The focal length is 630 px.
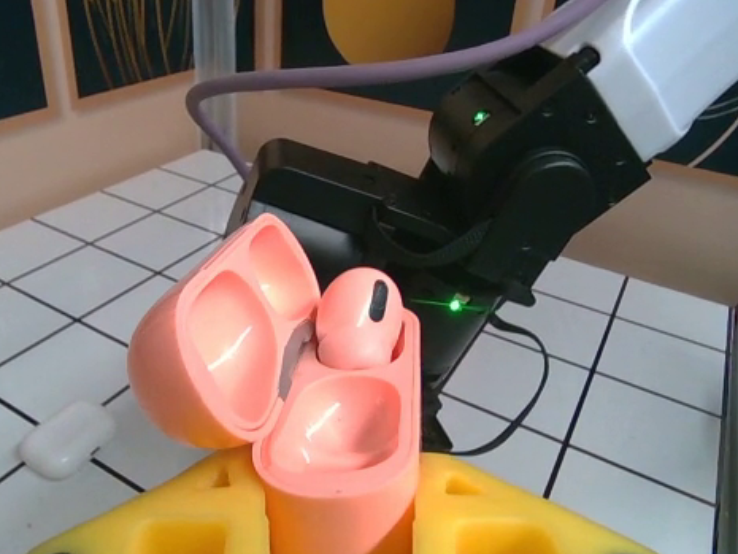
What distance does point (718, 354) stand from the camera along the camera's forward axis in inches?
23.03

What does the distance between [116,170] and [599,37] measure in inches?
27.77

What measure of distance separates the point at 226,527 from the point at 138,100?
82.6 cm

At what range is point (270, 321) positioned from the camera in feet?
0.315

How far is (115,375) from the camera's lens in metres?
0.480

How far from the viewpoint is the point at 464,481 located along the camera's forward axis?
8.2 cm

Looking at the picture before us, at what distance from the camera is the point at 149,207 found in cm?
73.6

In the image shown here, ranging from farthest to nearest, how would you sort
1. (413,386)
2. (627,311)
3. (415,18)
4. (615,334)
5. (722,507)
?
(415,18) → (627,311) → (615,334) → (722,507) → (413,386)

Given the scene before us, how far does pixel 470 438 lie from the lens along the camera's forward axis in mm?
463

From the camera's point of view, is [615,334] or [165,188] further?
[165,188]

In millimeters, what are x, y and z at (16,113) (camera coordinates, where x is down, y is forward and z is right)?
(-177, 646, -381)

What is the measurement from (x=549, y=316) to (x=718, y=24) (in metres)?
0.408

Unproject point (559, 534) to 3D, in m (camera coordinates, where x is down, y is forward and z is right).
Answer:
(0.028, 0.070, 0.020)

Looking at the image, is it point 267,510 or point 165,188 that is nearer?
point 267,510

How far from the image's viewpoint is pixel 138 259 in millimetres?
630

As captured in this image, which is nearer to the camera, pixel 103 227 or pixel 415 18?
pixel 103 227

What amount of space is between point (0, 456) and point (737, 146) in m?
0.717

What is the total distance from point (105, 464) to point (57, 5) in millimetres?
514

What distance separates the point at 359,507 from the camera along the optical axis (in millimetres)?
73

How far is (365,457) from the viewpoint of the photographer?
85 millimetres

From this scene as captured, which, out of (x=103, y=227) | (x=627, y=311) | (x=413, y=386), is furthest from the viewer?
(x=103, y=227)

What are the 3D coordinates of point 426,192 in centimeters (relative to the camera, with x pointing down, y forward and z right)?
(-3.8, 28.4, 2.5)
